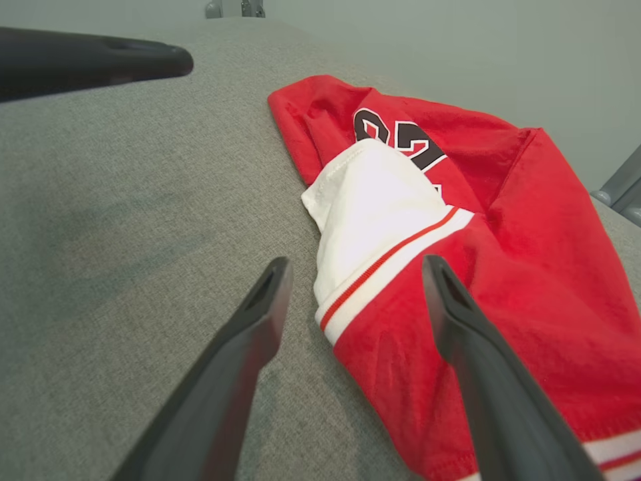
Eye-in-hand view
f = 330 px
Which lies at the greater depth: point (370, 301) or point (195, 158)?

point (195, 158)

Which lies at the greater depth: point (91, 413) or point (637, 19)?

point (637, 19)

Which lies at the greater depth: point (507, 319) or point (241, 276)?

point (241, 276)

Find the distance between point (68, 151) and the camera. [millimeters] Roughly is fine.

248

